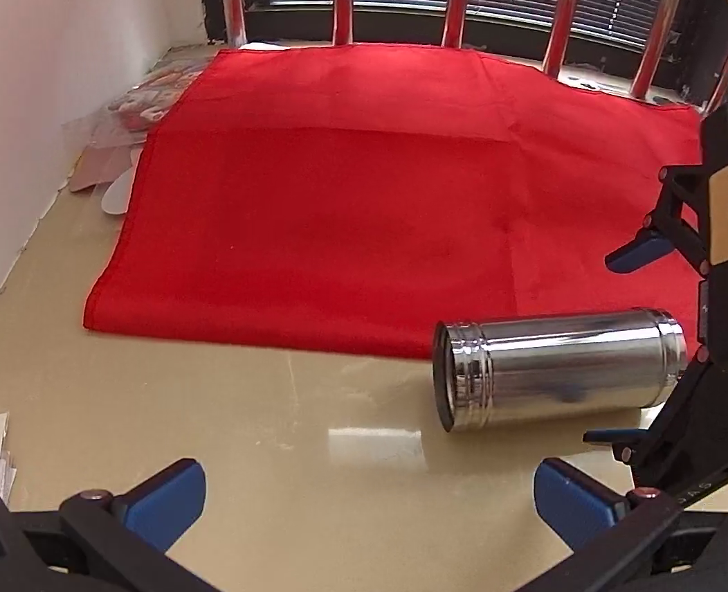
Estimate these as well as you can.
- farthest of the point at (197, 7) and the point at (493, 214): The point at (197, 7)
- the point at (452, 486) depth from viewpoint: 27.7 centimeters
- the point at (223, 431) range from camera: 29.5 centimeters
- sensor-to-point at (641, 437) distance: 19.9 centimeters
